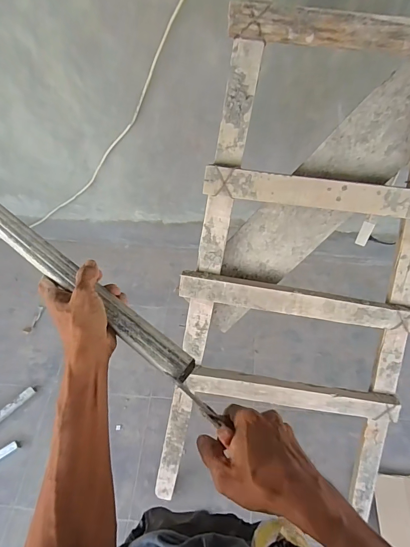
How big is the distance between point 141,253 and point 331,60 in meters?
1.155

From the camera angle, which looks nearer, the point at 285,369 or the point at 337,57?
the point at 337,57

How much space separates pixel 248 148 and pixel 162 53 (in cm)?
40.3

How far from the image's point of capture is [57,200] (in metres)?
1.619

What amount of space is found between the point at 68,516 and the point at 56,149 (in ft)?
4.486

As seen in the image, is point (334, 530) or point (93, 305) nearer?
point (334, 530)

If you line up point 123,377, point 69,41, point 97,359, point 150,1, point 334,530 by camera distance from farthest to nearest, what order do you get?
point 123,377, point 69,41, point 150,1, point 97,359, point 334,530

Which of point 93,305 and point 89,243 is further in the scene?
point 89,243

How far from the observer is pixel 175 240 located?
6.003 feet

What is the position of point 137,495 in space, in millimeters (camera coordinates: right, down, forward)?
(-231, 759, 1219)

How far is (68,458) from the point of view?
0.337 meters

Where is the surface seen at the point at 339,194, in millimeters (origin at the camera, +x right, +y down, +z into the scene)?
(296, -173, 782)

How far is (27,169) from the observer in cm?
149.7

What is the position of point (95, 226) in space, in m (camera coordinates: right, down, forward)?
(-0.548, -0.236, 1.786)

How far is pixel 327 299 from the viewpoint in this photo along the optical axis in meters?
0.872

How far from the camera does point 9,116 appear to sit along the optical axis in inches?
50.90

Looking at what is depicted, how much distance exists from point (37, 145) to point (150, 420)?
1.152 m

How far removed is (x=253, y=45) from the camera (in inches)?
29.63

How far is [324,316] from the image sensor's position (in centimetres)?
88.4

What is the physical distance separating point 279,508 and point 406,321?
0.709 m

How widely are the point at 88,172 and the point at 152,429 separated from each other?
1.044m

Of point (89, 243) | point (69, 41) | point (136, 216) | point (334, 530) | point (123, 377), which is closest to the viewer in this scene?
point (334, 530)

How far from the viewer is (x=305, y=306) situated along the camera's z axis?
2.900 feet
